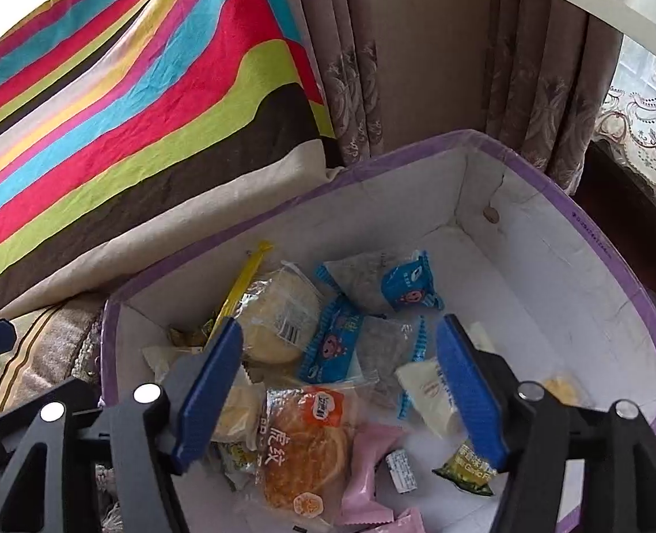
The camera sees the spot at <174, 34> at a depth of 28.2 centimetres.
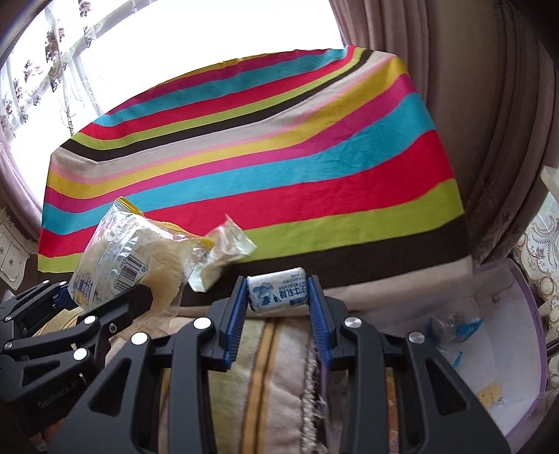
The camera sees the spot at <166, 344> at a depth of 6.9 centimetres.
